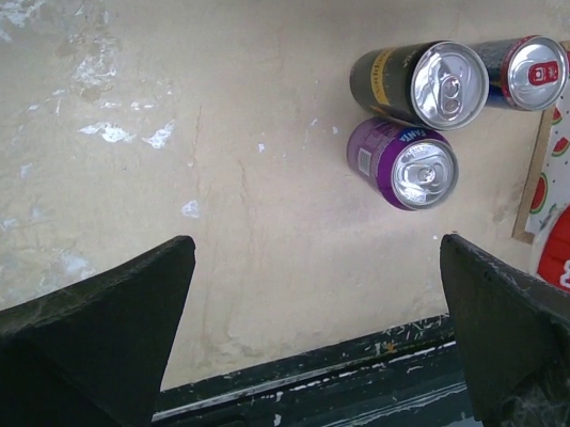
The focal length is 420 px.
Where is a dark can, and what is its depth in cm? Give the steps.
Pixel: (427, 84)
Edge pixels: (419, 44), (419, 125)
Apparent span = 125 - 44 = 81 px
Physical span ~ 5.1 cm
Distance from the camera = focal length * physical span / apparent span = 420 * 5.1 / 81 = 26.4 cm
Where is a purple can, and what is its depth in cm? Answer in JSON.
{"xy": [409, 162], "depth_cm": 30.1}
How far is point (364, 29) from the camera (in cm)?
38.4
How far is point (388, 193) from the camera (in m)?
0.310
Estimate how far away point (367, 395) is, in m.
0.471
